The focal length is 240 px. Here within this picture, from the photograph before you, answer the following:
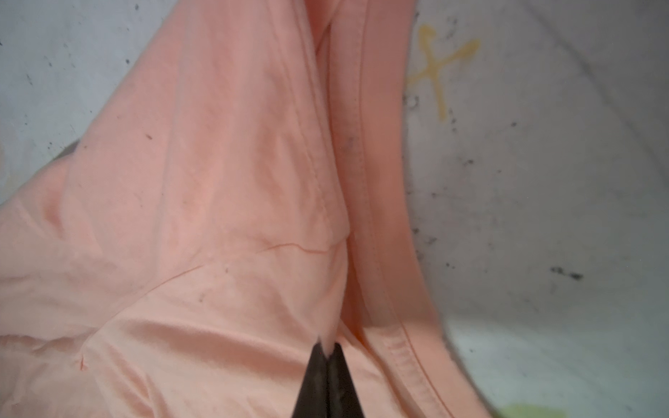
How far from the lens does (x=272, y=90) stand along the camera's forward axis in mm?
78

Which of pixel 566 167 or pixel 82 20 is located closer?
pixel 566 167

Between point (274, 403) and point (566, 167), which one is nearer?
point (566, 167)

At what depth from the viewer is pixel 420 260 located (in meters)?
0.094

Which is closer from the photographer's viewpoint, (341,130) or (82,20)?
(341,130)

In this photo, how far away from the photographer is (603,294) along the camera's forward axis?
78mm

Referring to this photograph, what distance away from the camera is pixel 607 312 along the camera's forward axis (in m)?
0.079

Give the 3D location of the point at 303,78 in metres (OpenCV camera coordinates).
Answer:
(-0.010, -0.039, 0.078)

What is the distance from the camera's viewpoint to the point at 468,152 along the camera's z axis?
81 millimetres

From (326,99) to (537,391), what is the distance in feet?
0.422

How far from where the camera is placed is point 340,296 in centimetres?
9.3

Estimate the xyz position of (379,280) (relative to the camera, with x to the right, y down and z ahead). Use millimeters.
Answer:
(18, 27, 97)

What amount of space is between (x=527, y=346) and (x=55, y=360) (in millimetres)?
345

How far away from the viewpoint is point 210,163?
0.291ft

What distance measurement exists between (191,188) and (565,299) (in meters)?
0.138

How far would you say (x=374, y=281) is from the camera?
0.321ft

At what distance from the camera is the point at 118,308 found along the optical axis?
0.466 ft

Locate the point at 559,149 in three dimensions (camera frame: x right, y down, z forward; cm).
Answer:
(6.6, -1.6, 7.4)

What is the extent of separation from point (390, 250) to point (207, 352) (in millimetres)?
107

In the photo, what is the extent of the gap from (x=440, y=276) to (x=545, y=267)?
0.106 feet

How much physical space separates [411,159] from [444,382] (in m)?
0.088
